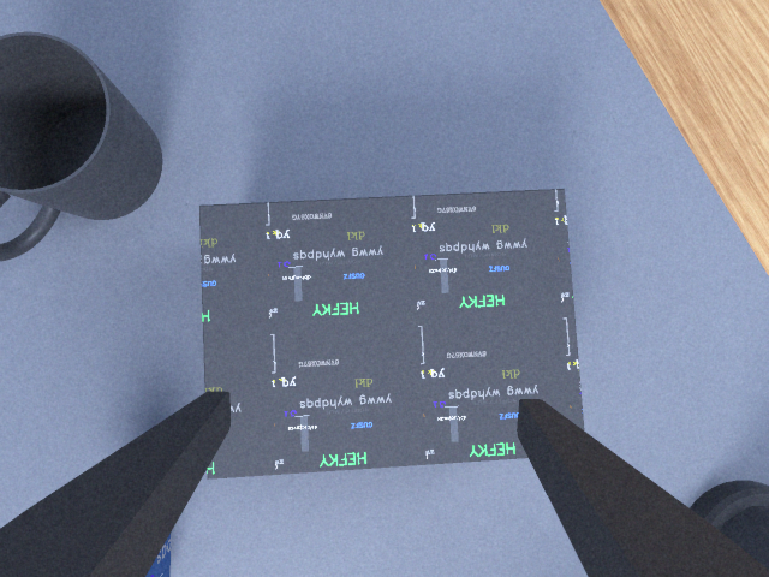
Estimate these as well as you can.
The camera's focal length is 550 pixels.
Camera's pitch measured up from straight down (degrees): 5°
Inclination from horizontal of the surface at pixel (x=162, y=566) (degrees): 90°
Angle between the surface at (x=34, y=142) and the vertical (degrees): 3°
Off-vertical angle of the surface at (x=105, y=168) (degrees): 1°
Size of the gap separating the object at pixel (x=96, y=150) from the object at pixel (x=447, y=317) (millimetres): 59 millimetres
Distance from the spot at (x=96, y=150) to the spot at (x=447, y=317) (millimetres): 193 millimetres
